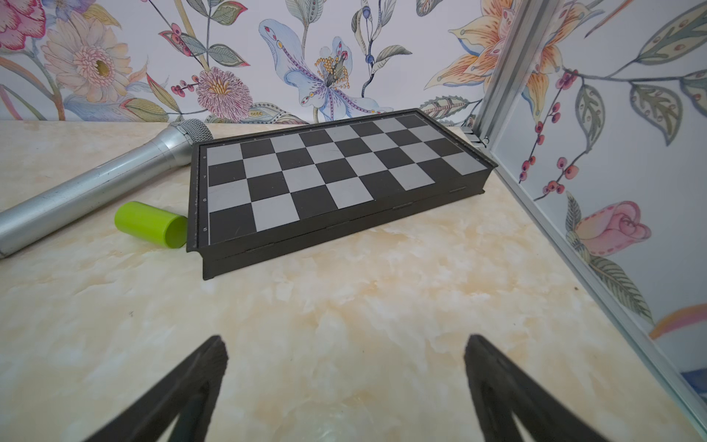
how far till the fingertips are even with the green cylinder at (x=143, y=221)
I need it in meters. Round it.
0.13

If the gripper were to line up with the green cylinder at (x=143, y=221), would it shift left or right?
left

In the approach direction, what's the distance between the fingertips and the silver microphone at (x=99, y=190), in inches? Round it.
7

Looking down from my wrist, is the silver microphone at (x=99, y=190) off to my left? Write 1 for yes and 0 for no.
1

